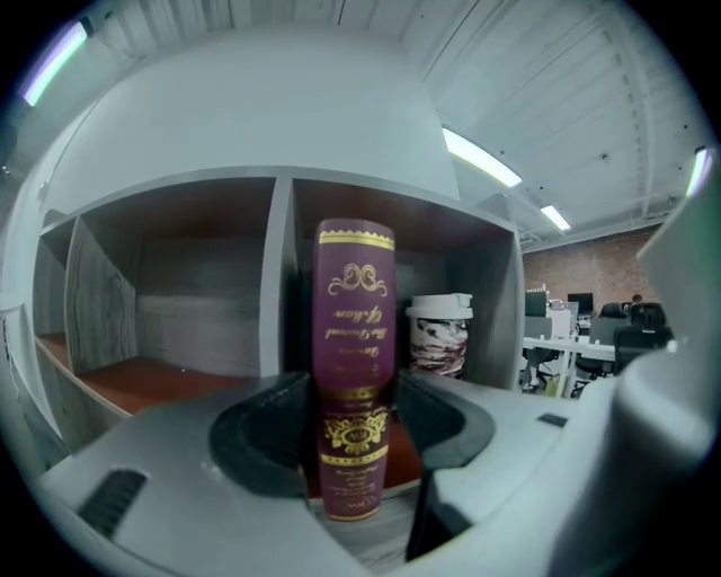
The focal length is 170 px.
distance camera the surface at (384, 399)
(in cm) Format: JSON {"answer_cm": 10.1}
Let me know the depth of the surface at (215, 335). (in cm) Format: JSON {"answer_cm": 19.3}
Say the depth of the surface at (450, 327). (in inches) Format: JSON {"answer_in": 7.0}
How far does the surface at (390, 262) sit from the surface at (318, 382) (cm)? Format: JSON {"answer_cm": 8.8}
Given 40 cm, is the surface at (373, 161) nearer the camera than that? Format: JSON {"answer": true}
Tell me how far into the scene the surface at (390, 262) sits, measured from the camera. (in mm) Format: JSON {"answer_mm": 99}
